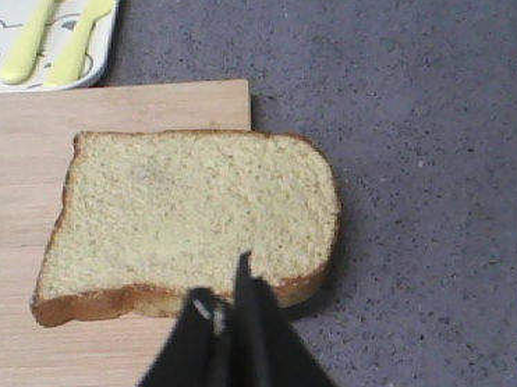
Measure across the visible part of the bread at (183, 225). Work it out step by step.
Actual size: about 13.9 cm
Edges: (53, 229), (337, 222)
Size in pixels = sqrt((337 - 53)^2 + (229 - 222)^2) = 284 px
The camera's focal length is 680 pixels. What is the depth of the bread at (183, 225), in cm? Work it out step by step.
Depth = focal length * actual size / size in pixels = 680 * 13.9 / 284 = 33.3 cm
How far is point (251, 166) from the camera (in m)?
0.358
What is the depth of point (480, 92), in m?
0.437
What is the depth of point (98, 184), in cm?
35.9
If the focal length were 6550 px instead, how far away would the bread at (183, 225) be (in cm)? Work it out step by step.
Depth = focal length * actual size / size in pixels = 6550 * 13.9 / 284 = 320.6 cm
